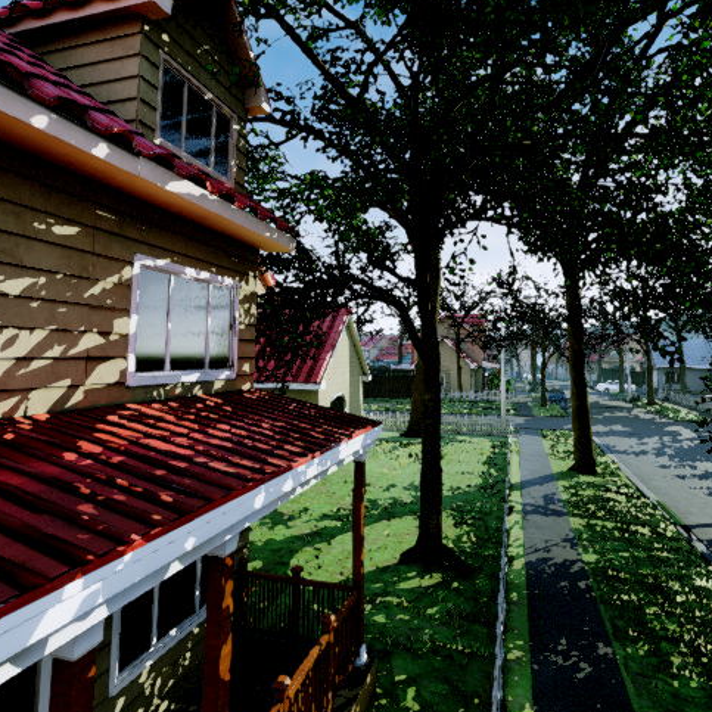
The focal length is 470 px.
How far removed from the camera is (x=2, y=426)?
12.3ft

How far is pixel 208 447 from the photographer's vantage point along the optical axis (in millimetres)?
4245

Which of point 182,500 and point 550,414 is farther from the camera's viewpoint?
point 550,414

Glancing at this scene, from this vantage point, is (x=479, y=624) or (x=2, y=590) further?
(x=479, y=624)

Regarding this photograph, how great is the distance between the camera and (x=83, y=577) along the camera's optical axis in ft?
7.37

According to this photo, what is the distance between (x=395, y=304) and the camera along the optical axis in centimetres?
1134

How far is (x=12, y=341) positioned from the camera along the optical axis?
395cm

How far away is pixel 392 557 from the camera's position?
10.8 m

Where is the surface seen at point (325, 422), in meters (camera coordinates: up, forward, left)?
(-0.80, 6.02, 0.37)

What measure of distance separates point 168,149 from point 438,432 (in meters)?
7.89

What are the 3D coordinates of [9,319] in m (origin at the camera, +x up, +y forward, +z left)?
(0.31, 3.91, 2.74)

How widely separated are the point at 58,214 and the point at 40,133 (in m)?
0.80

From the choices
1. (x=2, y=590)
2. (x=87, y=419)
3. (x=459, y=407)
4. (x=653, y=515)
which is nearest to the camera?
(x=2, y=590)

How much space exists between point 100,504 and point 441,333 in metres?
54.8

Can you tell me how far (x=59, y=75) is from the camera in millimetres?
5050

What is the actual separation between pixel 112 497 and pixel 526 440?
2581cm

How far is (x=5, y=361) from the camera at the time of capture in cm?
392

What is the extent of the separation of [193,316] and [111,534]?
12.9ft

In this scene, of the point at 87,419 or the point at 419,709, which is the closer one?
the point at 87,419

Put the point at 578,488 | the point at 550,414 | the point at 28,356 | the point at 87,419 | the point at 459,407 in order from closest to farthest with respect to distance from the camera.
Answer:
the point at 28,356, the point at 87,419, the point at 578,488, the point at 550,414, the point at 459,407

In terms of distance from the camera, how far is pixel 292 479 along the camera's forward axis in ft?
13.7

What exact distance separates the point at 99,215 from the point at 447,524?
1123 centimetres

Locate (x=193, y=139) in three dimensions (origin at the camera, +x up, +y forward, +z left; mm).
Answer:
(2800, 5944, 2074)
